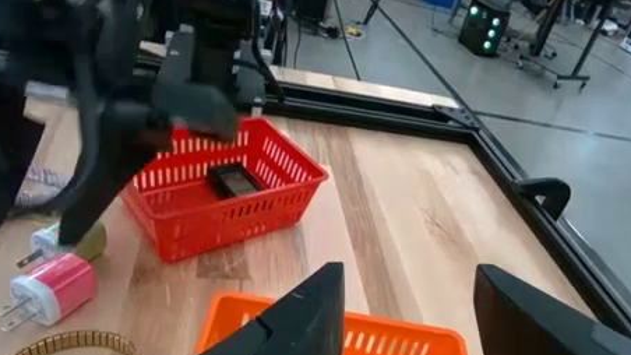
Estimate the distance between the camera and the surface at (598,106).
428.6 cm
Estimate the distance between the camera and the surface at (293,92).
64.8 cm
Estimate the distance between the camera and the surface at (6,241).
34.4 cm
Estimate the distance between the camera and the surface at (507,213).
51.9 cm
Estimate the distance between the camera and the surface at (448,323).
35.3 cm
Estimate the distance between the camera and the surface at (413,295).
37.3 cm
